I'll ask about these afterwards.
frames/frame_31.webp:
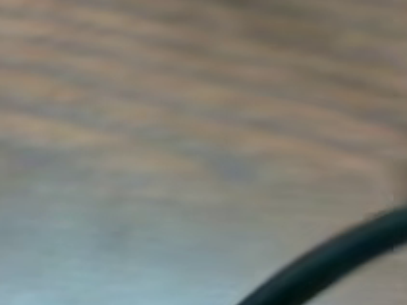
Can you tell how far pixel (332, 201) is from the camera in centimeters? 27.1 cm.
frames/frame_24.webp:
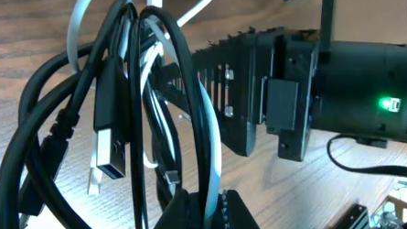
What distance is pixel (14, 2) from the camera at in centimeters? 22.8 cm.
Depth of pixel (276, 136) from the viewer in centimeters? 42.5 cm.
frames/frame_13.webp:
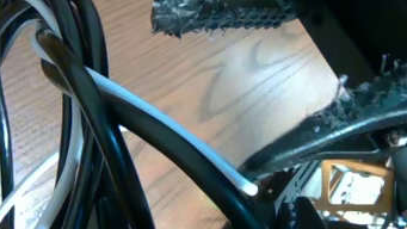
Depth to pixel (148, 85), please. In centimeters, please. 35.1 cm.
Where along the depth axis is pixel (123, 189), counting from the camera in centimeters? 9.2 cm.
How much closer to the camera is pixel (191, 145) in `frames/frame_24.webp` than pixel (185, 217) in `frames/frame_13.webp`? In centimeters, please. 9.3 cm.
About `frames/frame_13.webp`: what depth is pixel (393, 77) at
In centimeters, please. 9.7 cm.
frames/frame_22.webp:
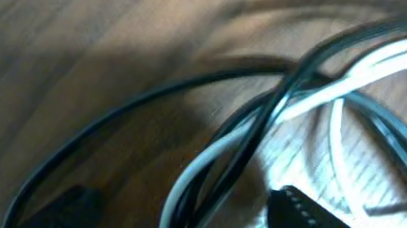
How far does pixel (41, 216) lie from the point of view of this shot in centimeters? 7.1 cm.
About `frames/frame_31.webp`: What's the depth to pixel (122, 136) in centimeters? 26.2 cm.
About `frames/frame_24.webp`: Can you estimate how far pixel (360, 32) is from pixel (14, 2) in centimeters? 55.2 cm.
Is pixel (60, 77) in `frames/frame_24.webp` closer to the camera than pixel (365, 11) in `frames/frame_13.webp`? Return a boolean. False
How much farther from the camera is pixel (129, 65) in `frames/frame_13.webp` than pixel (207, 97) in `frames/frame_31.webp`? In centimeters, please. 6.6 cm.
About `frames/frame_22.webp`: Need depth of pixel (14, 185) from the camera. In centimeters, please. 9.4 cm.
